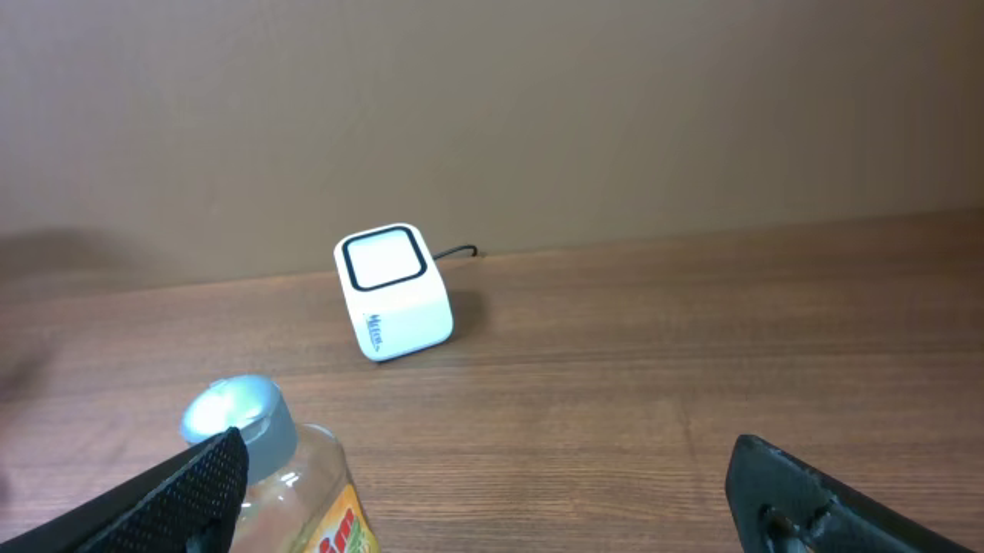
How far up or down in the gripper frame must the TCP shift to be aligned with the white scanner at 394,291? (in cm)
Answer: 13.0 centimetres down.
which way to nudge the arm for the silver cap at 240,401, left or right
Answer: Left.
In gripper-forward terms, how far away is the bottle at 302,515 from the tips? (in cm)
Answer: Approximately 4.8 centimetres.
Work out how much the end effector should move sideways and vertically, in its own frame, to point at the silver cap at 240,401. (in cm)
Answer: 8.0 centimetres left, 3.3 centimetres down.
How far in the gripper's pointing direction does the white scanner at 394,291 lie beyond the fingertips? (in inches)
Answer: Approximately 13.1 inches.
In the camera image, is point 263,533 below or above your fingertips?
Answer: Below.
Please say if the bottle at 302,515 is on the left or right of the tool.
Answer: Left.
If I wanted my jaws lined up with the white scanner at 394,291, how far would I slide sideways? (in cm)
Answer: 8.6 centimetres left.
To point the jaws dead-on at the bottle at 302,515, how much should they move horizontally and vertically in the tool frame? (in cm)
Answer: 6.3 centimetres left, 7.4 centimetres down.
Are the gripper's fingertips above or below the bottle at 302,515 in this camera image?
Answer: Above.
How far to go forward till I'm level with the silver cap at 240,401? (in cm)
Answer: Approximately 5.6 centimetres.
